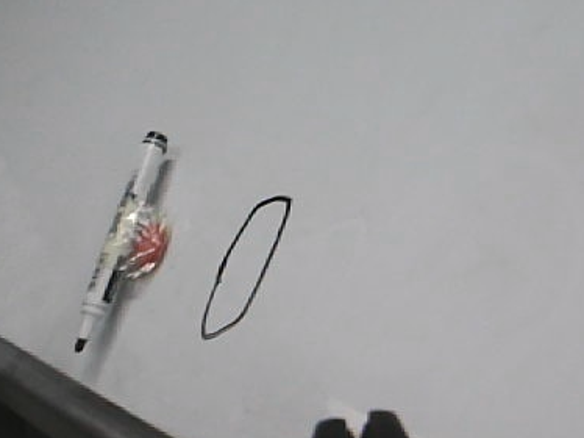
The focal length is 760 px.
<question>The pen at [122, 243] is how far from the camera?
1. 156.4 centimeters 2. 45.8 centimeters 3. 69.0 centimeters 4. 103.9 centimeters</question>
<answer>2</answer>
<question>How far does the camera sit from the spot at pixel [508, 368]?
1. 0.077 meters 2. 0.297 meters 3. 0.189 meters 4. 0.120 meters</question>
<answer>2</answer>
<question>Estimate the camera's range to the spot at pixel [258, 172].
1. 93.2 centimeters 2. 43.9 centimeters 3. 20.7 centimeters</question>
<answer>2</answer>
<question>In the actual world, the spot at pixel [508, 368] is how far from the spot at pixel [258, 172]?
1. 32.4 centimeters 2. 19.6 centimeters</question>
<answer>2</answer>
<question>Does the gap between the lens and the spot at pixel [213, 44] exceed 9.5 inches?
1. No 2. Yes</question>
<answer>2</answer>
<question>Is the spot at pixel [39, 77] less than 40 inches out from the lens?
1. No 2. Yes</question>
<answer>2</answer>
